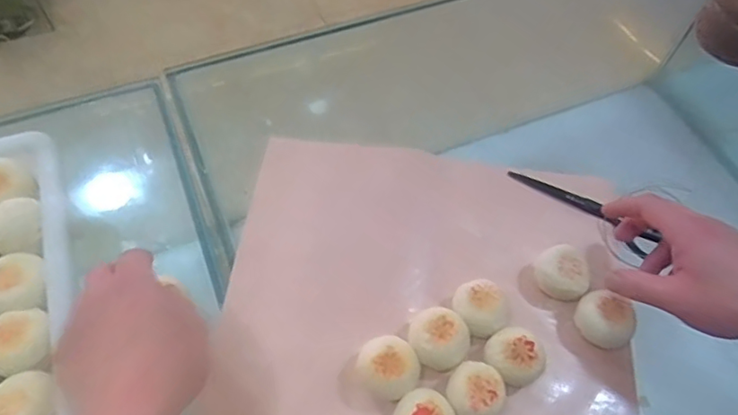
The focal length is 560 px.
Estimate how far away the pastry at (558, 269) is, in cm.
50.1
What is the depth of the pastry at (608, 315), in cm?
47.8
